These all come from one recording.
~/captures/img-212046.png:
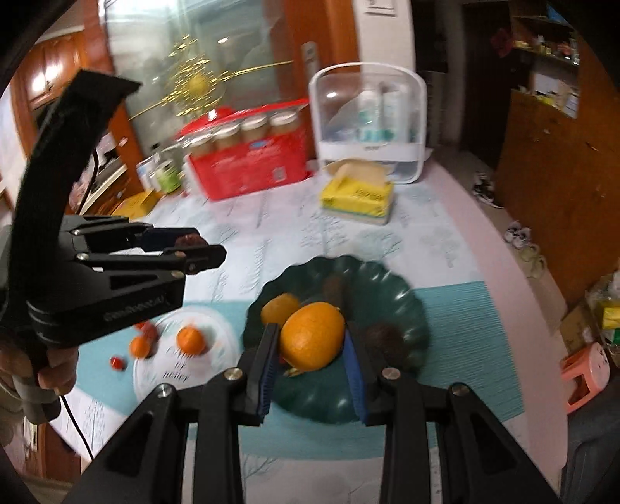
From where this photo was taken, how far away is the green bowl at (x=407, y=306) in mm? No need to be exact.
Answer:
Approx. 292 millimetres
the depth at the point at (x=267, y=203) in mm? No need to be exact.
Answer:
Approx. 539 millimetres
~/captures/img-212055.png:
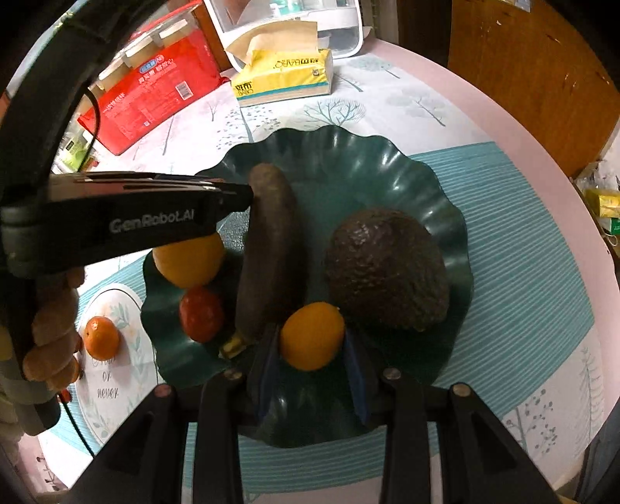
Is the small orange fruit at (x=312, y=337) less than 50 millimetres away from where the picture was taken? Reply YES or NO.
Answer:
NO
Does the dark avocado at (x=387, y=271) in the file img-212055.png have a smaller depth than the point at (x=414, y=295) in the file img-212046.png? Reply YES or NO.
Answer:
YES
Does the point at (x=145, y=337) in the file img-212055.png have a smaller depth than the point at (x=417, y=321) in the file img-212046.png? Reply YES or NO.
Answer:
YES
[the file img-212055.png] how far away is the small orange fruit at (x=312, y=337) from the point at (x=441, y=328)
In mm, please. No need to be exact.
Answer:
Approx. 70 millimetres
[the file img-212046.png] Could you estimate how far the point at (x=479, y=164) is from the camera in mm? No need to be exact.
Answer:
Approx. 2041 millimetres
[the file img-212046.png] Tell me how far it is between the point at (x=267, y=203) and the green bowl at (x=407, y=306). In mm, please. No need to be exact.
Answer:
Approx. 394 millimetres
